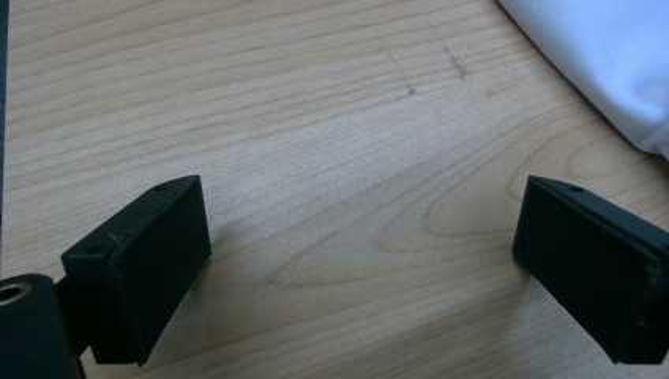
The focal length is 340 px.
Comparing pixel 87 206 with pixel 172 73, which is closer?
pixel 87 206

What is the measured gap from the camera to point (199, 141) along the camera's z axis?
0.365 ft

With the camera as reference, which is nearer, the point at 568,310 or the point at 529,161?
the point at 568,310

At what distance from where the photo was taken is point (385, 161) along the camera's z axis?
4.28 inches

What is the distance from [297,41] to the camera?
5.12 inches

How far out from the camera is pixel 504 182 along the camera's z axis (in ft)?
0.347

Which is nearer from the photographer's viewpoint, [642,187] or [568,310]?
[568,310]

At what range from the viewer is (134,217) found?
67 mm

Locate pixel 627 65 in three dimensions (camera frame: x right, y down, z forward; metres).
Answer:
(0.098, -0.041, 0.113)

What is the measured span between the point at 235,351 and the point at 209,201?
1.69 inches

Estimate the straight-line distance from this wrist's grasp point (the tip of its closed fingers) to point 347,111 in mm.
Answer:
34

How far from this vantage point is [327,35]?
13.1 cm

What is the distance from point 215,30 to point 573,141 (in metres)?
0.135

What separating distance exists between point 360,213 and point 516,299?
4.8 cm

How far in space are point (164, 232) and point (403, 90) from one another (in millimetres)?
89

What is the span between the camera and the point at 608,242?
0.205 ft

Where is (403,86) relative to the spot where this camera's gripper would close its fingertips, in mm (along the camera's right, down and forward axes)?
(14, -43, 9)

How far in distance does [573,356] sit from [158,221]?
0.339 ft

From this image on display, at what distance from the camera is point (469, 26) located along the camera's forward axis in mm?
134

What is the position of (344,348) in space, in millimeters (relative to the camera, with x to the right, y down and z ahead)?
(3, 40, 86)

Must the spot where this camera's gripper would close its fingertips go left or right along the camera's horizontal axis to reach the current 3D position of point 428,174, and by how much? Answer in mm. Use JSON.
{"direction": "right", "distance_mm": 19}

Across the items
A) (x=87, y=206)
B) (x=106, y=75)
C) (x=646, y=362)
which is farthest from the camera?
(x=106, y=75)

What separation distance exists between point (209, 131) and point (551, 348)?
11.6cm

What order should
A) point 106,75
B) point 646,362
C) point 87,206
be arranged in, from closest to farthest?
point 646,362 → point 87,206 → point 106,75

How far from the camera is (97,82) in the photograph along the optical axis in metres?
0.121

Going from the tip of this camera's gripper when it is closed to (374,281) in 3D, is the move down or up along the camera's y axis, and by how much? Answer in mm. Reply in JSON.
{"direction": "down", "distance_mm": 19}

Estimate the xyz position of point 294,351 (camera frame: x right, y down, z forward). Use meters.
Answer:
(-0.010, 0.041, 0.086)
